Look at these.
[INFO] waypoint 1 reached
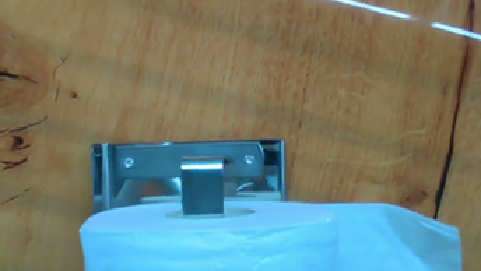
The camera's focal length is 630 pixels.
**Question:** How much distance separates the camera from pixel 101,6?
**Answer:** 0.343m.

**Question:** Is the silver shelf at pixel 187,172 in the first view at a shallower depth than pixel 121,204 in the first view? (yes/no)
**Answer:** Yes.

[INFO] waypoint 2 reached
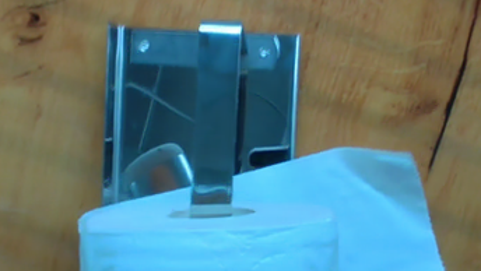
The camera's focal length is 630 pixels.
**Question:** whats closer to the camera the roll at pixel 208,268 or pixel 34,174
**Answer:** The roll at pixel 208,268.

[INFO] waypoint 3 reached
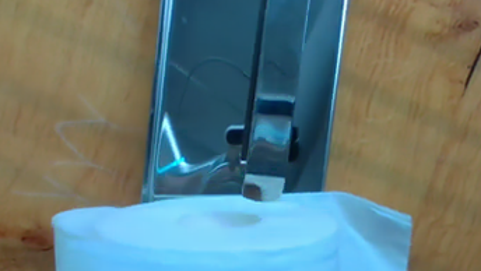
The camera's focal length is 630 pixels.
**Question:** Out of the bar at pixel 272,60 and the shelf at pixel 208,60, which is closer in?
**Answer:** The bar.

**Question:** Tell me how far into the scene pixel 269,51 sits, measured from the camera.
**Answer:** 0.274m.

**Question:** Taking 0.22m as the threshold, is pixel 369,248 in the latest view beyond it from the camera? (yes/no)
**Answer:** Yes.

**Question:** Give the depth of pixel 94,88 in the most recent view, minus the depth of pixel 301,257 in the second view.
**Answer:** 0.135m.

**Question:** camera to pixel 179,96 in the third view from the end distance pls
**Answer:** 0.344m.

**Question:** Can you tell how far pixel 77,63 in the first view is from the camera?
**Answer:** 0.342m.

